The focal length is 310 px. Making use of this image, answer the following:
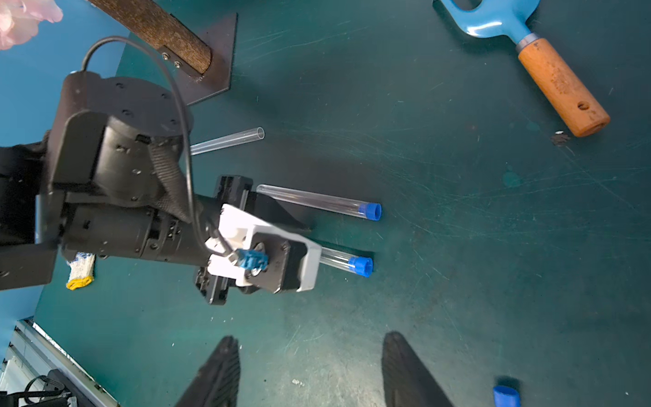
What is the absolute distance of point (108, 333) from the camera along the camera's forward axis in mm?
466

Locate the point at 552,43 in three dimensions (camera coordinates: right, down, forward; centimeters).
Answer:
(19.4, -12.9, 27.3)

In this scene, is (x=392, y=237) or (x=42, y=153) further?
(x=392, y=237)

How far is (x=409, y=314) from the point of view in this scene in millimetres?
280

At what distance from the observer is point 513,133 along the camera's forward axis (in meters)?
0.273

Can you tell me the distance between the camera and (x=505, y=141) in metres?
0.274

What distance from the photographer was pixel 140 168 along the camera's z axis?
177 mm

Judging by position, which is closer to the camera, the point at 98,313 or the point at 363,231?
the point at 363,231

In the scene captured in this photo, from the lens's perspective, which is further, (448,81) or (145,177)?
(448,81)

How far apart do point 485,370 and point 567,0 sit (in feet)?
0.975

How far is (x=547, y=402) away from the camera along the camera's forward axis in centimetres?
23.1

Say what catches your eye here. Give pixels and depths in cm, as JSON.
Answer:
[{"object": "loose stopper", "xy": [507, 405], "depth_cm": 23.0}]

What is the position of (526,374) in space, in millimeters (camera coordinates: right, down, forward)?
(140, 111, 238)

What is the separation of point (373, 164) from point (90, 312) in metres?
0.522

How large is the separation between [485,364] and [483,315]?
0.033m

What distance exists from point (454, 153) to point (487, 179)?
0.034 metres

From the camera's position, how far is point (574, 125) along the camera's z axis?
0.243 m

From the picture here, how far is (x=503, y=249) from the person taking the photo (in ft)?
0.850
